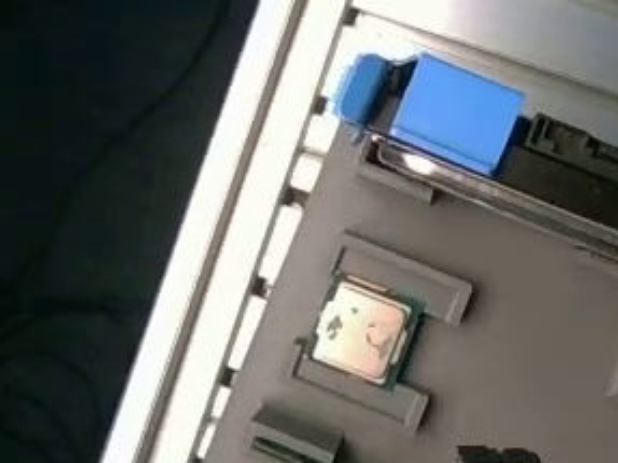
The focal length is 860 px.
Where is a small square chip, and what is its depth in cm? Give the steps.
Position in the image: (367, 326)
Edge pixels: (321, 313), (405, 347)
Apparent size = √((405 - 321)² + (347 - 313)²) = 91 px
Real size ≈ 3.5 cm
Depth = focal length · real size / apparent size = 860 · 3.5 / 91 = 33.1 cm
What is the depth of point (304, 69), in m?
0.36
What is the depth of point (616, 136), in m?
0.35
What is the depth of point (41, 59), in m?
1.19
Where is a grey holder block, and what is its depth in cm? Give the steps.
Position in the image: (403, 403)
Edge pixels: (295, 355), (423, 415)
Apparent size = √((423 - 295)² + (415 - 355)²) = 141 px
Real size ≈ 5.5 cm
Depth = focal length · real size / apparent size = 860 · 5.5 / 141 = 33.5 cm
